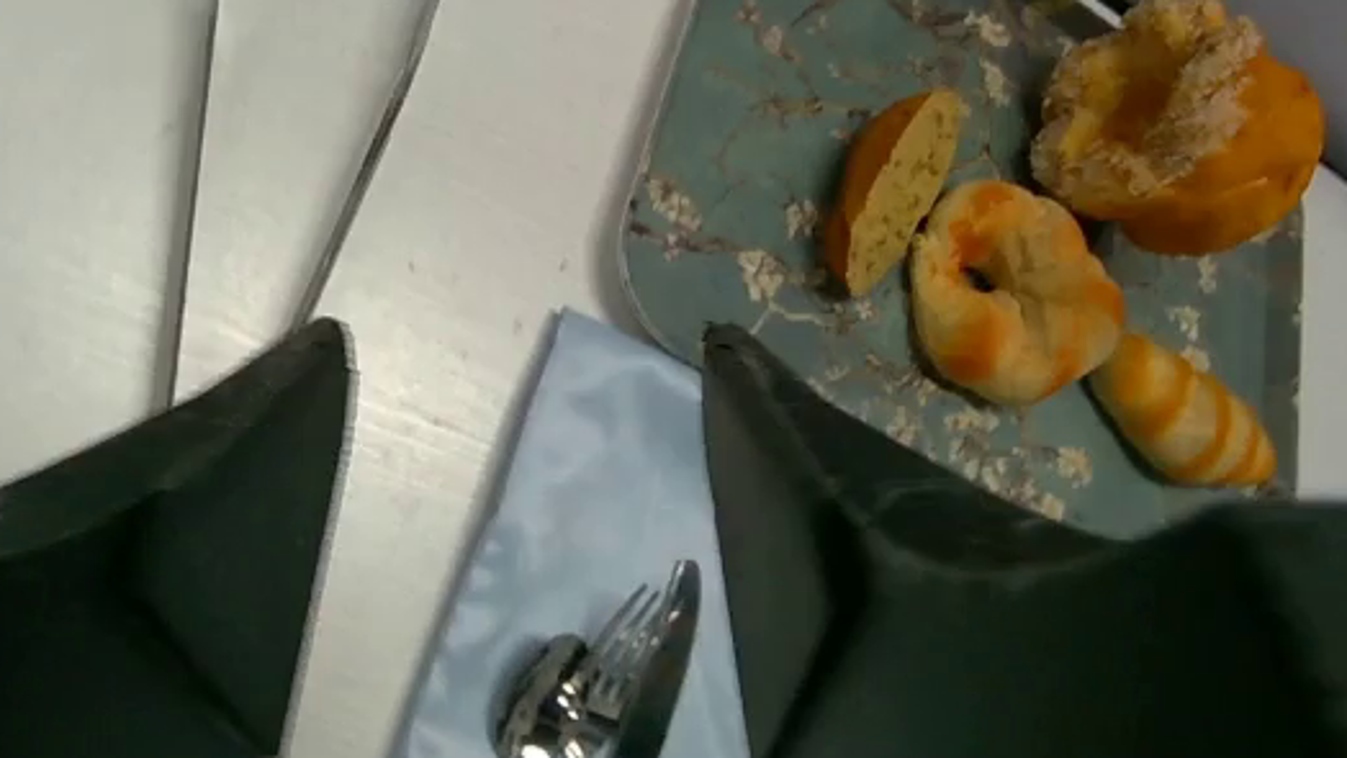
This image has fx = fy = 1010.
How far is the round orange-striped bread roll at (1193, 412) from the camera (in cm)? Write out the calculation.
Real span ≈ 5.7 cm
Edges: (1151, 464), (1219, 381)
Span in pixels = √((1219 - 1151)² + (464 - 381)²) = 107 px
Distance = focal length × real span / span in pixels = 1010 × 5.7 / 107 = 53.8 cm
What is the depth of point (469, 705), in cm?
36.0
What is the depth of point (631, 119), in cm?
45.8
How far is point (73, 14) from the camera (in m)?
0.37
